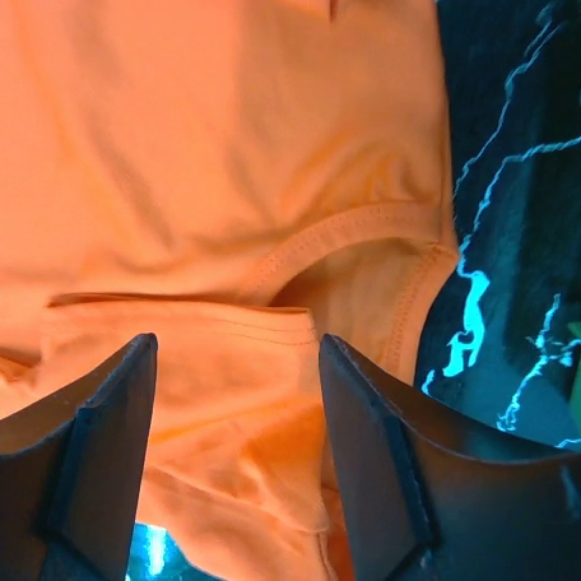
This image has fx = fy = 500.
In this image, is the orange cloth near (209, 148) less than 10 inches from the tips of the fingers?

Yes.

